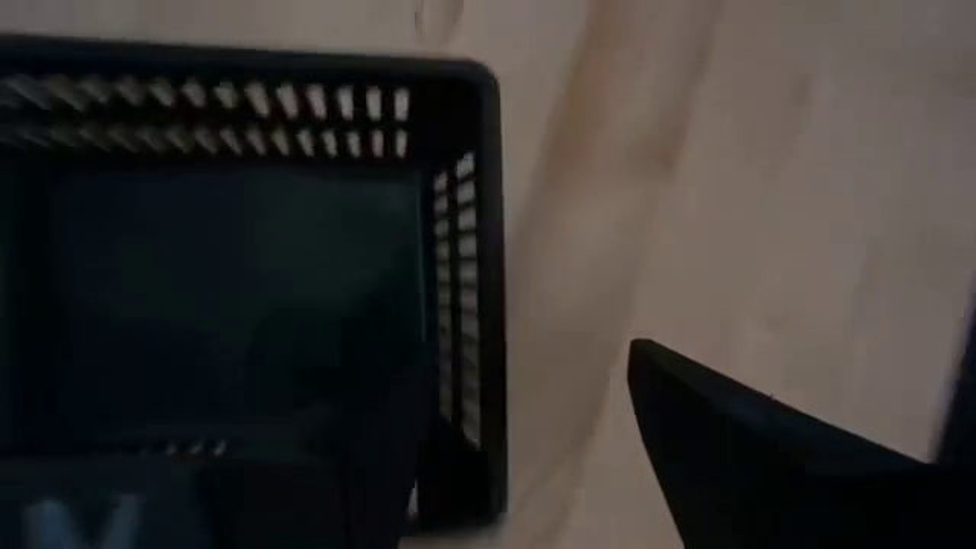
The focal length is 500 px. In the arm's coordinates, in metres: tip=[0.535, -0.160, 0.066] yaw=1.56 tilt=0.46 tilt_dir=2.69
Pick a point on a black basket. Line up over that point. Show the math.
Black basket: pixel (252, 191)
Spot straight below the gripper: (484, 347)
Offset right in the image ≈ -0.075 m
Offset up in the image ≈ 0.050 m
Image right, in the arm's axes = (cos(yaw), sin(yaw)) = (cos(1.56), sin(1.56)) = (0.011, 1.000)
Image up, in the arm's axes = (-sin(yaw), cos(yaw)) = (-1.000, 0.011)
Move = offset right * image right + offset up * image up = -0.075 * (0.011, 1.000) + 0.050 * (-1.000, 0.011) = (-0.051, -0.074) m
Target = tip + move = (0.535, -0.160) + (-0.051, -0.074) = (0.484, -0.234) m
Distance to move = sqrt((-0.051)^2 + (-0.074)^2) = 0.090 m
Already lined up (within 0.02 m)? 0.090 >= 0.02, so no
